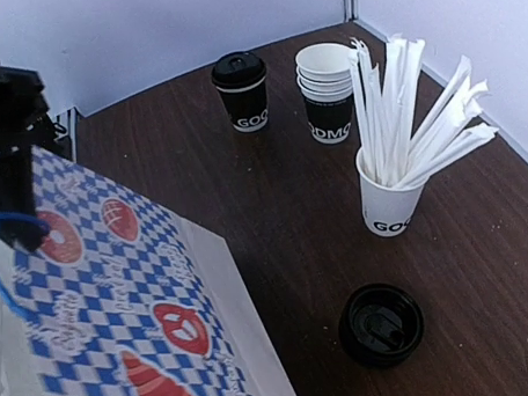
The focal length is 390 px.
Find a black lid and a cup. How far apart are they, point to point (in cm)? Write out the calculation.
Black lid: at (381, 321), depth ≈ 41.4 cm
Cup: at (237, 74), depth ≈ 55.4 cm
Difference in the image plane ≈ 38.3 cm
Depth difference = 55.4 − 41.4 = 14.0 cm
Total distance = √(difference in the image plane² + depth difference²) = √(38.3² + 14.0²) = 40.8 cm
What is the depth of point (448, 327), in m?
0.428
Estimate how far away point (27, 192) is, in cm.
20.7
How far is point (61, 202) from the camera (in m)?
0.253
